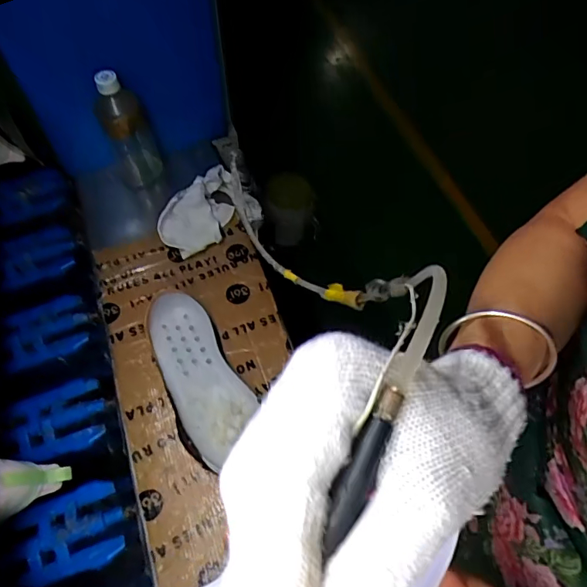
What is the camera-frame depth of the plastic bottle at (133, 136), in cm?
67.3
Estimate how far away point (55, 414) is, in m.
0.60
